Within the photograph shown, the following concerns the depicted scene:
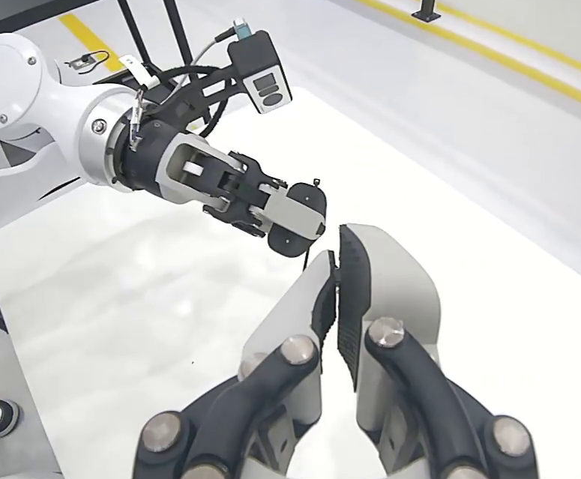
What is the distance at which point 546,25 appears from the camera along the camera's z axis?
1163 millimetres

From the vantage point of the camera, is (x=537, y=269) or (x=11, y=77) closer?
(x=11, y=77)

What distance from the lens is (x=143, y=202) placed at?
57.2cm

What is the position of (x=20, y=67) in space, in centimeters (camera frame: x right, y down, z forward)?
(-19.2, -12.2, 27.1)

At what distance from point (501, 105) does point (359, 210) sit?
1222 millimetres

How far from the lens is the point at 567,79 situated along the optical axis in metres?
1.219

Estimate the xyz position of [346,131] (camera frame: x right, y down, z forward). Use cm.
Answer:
(9.3, -18.6, 61.9)

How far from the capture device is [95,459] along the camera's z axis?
0.380m

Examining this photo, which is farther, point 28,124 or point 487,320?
point 487,320

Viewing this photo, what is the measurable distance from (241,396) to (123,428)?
388mm

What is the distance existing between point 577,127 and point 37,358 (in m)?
1.706

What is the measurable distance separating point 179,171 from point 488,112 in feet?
4.692

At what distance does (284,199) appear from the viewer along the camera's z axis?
26.9 centimetres

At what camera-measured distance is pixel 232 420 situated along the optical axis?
7.3 centimetres

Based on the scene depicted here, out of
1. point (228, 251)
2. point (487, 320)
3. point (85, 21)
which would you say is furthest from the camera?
point (85, 21)

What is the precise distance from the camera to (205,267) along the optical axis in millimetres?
497

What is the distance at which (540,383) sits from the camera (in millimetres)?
349

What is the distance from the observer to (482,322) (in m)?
0.396

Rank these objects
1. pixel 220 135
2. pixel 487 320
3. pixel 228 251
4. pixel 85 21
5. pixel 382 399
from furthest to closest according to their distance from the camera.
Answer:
1. pixel 85 21
2. pixel 220 135
3. pixel 228 251
4. pixel 487 320
5. pixel 382 399

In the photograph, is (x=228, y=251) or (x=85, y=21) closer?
(x=228, y=251)

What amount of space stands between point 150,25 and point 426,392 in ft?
7.245

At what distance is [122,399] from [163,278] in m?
0.143

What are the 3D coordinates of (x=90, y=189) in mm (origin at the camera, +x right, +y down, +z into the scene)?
(-307, -76, 598)
